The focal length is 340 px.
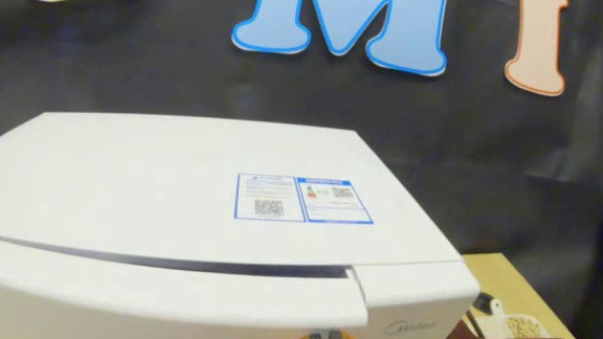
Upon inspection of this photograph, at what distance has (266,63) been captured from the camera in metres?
0.47

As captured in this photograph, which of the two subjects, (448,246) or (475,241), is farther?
(475,241)

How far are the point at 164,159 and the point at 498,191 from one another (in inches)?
23.75

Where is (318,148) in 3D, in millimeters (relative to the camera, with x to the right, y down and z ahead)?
(17, -24, 329)

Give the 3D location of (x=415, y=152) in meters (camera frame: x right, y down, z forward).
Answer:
(0.194, -0.035, 0.550)

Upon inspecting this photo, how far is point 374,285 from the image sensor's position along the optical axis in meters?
0.15

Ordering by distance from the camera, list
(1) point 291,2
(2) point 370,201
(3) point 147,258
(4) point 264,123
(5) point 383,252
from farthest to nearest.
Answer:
1. (1) point 291,2
2. (4) point 264,123
3. (2) point 370,201
4. (5) point 383,252
5. (3) point 147,258

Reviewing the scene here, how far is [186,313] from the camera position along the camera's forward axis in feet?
0.41

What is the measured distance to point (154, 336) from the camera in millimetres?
129

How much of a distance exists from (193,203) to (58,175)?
0.395ft

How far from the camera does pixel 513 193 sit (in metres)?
0.58

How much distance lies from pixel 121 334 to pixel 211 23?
0.45 metres

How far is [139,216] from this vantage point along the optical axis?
0.586ft

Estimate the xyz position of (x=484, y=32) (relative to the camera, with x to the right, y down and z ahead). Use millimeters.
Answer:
(318, -284, 487)

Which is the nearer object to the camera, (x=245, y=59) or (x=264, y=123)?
(x=264, y=123)

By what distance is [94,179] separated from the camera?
209 mm

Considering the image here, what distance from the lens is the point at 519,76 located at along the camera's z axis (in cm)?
51.5

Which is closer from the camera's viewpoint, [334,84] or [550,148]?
[334,84]

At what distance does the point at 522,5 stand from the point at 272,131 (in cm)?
56.8

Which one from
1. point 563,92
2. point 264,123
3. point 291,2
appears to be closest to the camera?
point 264,123

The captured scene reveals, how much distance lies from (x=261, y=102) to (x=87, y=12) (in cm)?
32.9

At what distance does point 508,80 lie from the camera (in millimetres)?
515

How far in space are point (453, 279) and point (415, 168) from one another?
0.42 m
